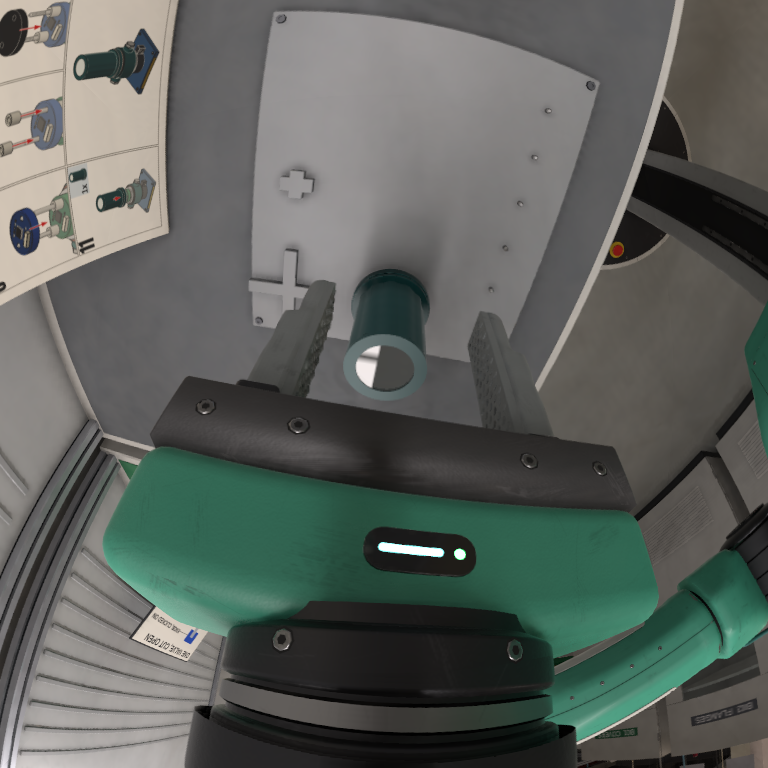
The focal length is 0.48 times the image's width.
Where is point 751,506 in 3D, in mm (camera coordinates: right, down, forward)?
(2026, 675, 1222)

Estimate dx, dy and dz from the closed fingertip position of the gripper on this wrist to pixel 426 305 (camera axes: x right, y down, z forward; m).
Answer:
(0.029, -0.039, 0.160)

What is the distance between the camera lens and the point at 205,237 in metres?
0.305

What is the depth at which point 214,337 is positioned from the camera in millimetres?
382

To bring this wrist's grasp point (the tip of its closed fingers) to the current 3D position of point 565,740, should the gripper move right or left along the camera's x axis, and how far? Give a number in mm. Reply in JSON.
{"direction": "right", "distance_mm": 16}

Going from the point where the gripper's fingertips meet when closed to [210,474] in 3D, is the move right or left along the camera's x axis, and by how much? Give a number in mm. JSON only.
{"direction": "left", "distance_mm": 40}

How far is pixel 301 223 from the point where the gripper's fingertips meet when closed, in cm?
18.5

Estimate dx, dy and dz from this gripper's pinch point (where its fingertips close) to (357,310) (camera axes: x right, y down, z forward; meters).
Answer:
(-0.031, -0.029, 0.136)

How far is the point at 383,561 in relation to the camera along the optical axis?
0.174 ft

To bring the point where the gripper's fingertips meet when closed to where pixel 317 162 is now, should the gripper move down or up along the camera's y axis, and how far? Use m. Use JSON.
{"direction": "up", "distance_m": 0.146}

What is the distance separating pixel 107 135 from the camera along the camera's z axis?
187 millimetres

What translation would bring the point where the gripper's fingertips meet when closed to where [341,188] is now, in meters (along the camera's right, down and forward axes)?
(-0.044, -0.128, 0.107)

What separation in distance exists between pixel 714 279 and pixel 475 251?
1555 millimetres

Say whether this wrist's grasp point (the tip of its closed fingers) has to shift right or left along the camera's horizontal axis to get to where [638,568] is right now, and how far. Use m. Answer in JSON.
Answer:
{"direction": "right", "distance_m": 0.043}

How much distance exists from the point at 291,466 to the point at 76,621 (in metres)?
0.797

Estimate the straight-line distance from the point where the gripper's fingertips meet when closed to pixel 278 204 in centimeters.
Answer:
19.5

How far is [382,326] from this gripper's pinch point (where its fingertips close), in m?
0.091

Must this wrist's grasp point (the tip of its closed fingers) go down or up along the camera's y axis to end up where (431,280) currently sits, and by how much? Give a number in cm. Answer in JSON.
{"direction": "up", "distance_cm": 6.2}

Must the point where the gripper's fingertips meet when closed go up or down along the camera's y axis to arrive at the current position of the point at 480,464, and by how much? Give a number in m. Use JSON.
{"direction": "down", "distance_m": 0.048}

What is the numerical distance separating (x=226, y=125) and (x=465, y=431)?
1.032 ft
